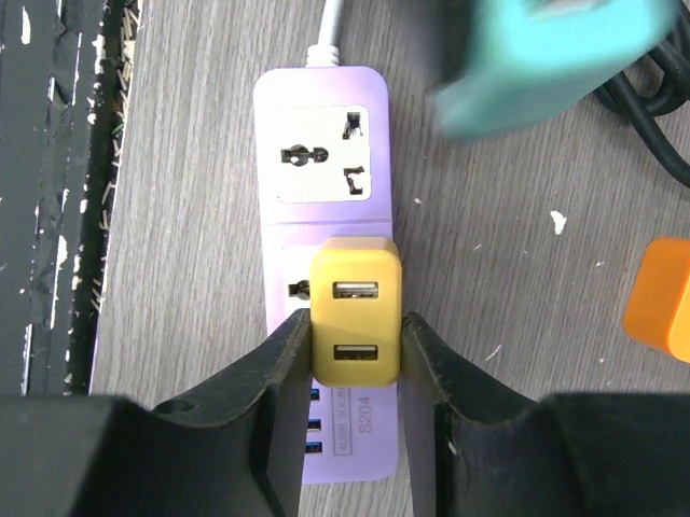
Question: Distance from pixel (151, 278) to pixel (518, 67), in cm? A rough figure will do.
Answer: The direct distance between pixel (518, 67) and pixel (151, 278) works out to 18 centimeters.

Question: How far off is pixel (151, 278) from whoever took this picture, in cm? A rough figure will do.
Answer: Pixel (151, 278) sits 21 centimeters from the camera.

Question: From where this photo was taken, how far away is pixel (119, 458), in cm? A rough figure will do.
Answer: Pixel (119, 458) has a depth from the camera of 3 centimeters.

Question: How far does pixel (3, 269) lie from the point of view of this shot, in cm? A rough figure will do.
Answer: From the lens, pixel (3, 269) is about 20 centimeters away.

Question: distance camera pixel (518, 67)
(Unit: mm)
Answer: The z-distance from the camera to pixel (518, 67) is 69 millimeters.

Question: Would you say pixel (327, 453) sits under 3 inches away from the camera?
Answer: No.

